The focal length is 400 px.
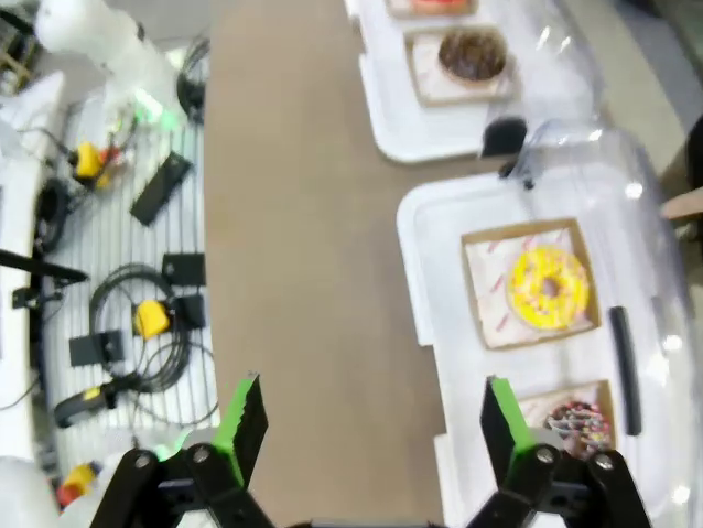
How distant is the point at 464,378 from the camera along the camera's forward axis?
412mm

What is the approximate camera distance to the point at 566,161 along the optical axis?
44.3cm

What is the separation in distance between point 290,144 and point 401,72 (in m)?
0.187

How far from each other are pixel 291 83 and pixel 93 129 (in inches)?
22.80

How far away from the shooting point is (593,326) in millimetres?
385

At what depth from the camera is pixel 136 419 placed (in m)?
0.607

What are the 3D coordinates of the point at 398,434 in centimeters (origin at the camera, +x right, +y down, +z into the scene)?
(5.3, 19.1, 42.0)

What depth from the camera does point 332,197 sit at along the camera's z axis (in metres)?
0.493

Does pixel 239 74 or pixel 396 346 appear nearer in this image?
pixel 396 346

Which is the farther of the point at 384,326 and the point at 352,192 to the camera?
the point at 352,192

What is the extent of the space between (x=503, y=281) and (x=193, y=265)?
19.31 inches

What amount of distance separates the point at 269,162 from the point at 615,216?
0.459 metres

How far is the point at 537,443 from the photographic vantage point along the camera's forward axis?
0.096m

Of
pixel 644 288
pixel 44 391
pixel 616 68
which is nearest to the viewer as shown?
pixel 644 288

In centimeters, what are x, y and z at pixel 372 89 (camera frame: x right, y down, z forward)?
(2.8, -22.8, 49.1)

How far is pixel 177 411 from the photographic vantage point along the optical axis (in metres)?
0.607

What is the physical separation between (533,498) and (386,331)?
1.227 ft

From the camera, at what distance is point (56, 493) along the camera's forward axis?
0.616 m

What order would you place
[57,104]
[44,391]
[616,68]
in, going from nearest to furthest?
1. [616,68]
2. [44,391]
3. [57,104]

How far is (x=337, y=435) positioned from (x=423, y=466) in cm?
10.5

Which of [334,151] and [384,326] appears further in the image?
[334,151]

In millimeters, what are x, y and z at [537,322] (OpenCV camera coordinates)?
(199, 62, 394)

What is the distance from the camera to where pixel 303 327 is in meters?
0.462
